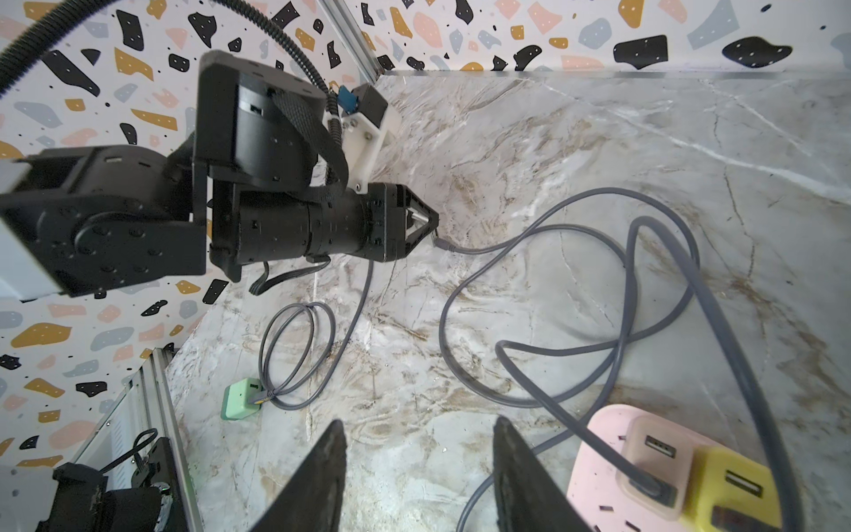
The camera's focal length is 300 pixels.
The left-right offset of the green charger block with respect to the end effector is 23.6 cm to the left.
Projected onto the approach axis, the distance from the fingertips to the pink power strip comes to 4.0 cm.
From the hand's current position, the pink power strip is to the right.
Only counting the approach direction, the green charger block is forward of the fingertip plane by 20.3 cm.
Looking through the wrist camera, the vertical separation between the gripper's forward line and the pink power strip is 12.4 cm down.
